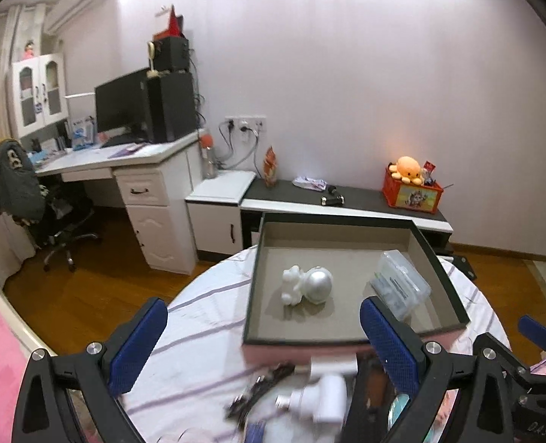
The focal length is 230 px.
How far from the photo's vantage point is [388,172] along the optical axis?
3.941 feet

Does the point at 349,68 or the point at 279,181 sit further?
the point at 279,181

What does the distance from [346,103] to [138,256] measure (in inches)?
64.08

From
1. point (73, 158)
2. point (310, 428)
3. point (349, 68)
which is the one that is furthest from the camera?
point (73, 158)

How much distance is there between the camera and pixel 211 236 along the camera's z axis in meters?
1.283

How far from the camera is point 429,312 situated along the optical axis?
272 millimetres

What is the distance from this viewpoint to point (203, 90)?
3.935 ft

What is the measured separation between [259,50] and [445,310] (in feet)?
4.481

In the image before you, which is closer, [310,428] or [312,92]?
[310,428]

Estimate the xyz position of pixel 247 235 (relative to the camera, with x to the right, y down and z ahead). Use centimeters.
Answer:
(-13.9, 7.4, 125.6)

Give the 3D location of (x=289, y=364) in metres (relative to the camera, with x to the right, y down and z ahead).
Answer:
(0.019, 0.154, 0.217)

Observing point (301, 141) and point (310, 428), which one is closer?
point (310, 428)

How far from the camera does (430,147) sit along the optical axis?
1.147 metres

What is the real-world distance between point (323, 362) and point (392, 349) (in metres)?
0.159

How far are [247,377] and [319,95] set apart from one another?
1298 mm

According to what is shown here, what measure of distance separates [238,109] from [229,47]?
0.394 metres

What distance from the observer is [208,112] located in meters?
1.277

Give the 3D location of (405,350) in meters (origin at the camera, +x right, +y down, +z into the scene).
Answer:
(0.048, 0.045, 0.064)

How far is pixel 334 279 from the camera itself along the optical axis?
1.118ft

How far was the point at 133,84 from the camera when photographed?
104.7cm

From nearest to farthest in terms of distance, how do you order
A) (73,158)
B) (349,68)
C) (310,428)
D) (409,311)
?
1. (310,428)
2. (409,311)
3. (349,68)
4. (73,158)

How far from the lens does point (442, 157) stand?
1.155 meters

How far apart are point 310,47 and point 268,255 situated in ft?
3.895
